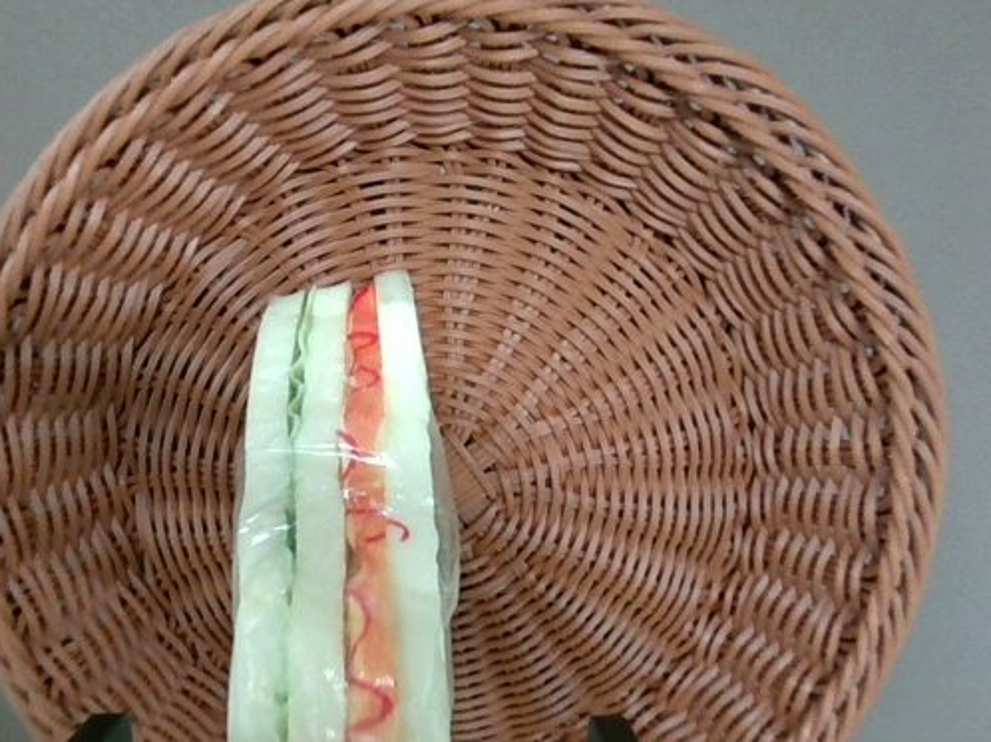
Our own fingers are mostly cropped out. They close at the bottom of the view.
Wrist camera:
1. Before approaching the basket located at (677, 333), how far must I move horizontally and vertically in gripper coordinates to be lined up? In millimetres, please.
97 millimetres right, 85 millimetres up
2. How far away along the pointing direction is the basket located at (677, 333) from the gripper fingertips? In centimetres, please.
10.6 centimetres
